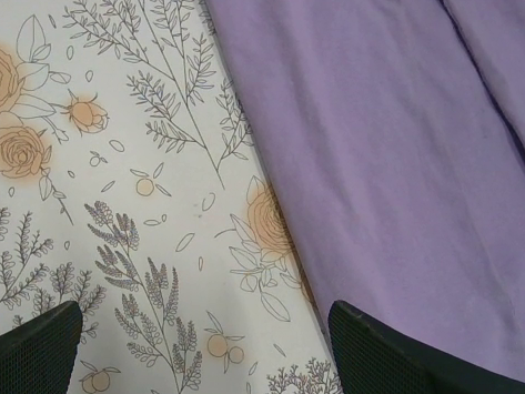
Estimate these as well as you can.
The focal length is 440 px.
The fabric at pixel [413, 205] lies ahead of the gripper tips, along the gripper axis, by 9.5 cm.
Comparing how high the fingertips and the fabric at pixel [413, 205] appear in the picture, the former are lower.
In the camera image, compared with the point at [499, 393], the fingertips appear higher.
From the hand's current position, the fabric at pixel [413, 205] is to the right.
